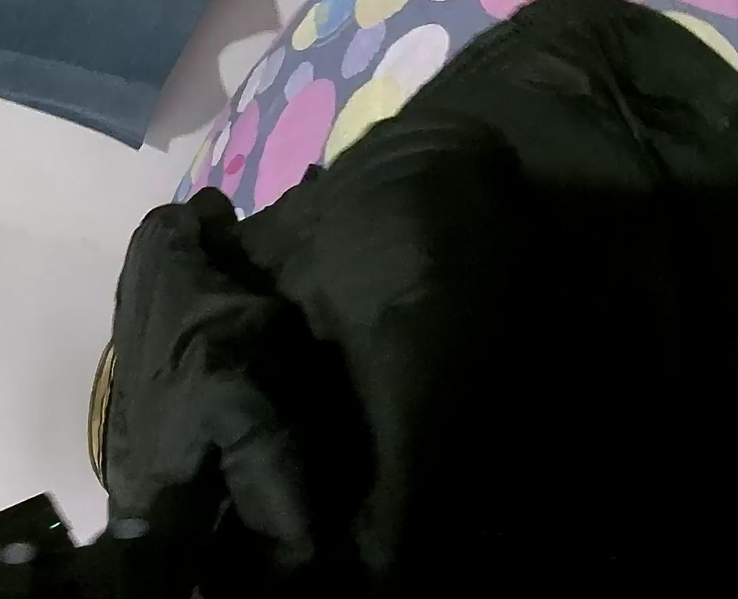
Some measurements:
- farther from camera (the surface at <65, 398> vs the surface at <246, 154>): The surface at <65, 398>
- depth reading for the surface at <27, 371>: 87.6 centimetres
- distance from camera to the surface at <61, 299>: 104.0 centimetres
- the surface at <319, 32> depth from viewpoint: 42.7 centimetres
